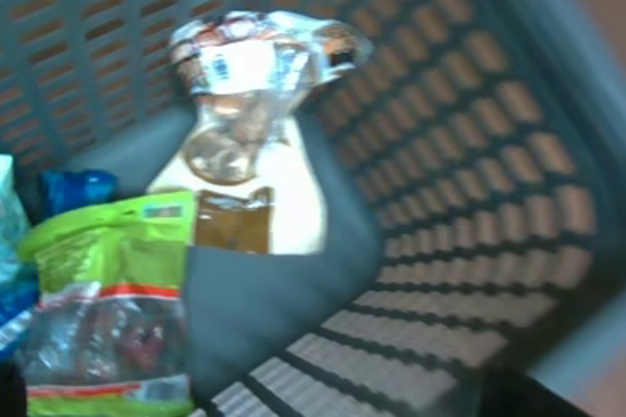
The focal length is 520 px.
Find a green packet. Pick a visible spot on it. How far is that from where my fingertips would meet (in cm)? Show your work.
Where the fingertips would meet: at (239, 391), depth ≈ 9.5 cm
Green packet: at (103, 357), depth ≈ 42.1 cm
Forward = object depth − fingertip depth = 42.1 − 9.5 = 32.6 cm
Right of the fingertips ≈ -11.4 cm
Down from the fingertips ≈ 8.8 cm
Distance = √(forward² + right² + down²) = √(32.6² + (-11.4)² + 8.8²) = 35.6 cm
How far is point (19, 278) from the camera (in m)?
0.423
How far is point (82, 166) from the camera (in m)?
0.446
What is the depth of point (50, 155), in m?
0.412
